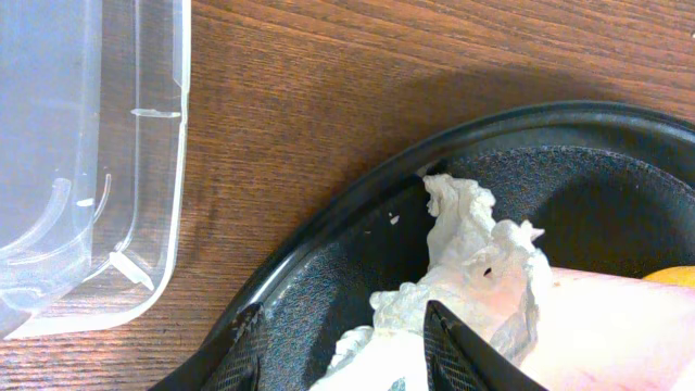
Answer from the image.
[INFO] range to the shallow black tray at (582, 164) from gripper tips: 14.1 cm
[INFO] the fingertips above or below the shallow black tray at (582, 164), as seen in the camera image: below
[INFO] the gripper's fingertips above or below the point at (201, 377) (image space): above
